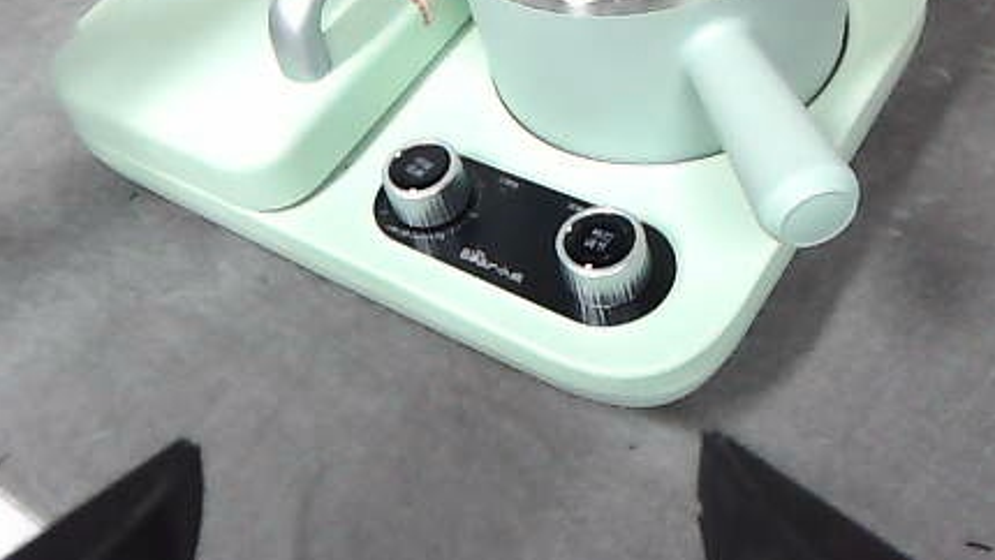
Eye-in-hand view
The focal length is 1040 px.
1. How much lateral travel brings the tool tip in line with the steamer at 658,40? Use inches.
It's 2.9 in to the right.
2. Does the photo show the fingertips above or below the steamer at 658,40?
The fingertips appear below the steamer at 658,40 in the photo.
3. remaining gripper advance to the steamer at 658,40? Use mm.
Still 260 mm.
